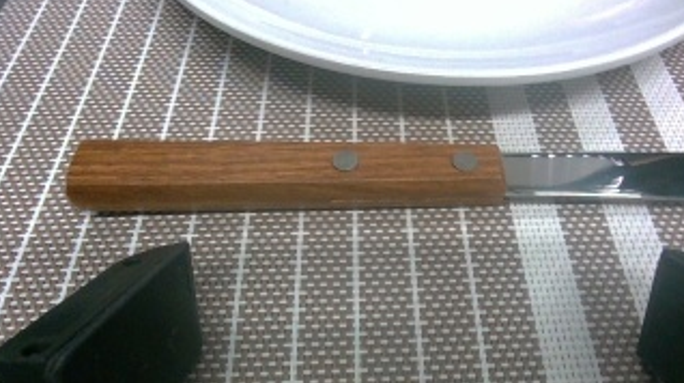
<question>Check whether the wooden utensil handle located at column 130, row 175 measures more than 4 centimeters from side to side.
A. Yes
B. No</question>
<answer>B</answer>
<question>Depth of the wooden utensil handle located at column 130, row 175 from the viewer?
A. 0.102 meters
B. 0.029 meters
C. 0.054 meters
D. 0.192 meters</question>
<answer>A</answer>
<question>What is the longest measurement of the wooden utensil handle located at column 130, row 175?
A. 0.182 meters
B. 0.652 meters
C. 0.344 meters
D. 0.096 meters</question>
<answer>D</answer>
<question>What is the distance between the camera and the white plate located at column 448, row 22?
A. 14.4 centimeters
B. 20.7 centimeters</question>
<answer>A</answer>
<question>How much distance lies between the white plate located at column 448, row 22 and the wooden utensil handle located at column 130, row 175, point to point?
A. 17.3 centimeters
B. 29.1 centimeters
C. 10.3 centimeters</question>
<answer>C</answer>
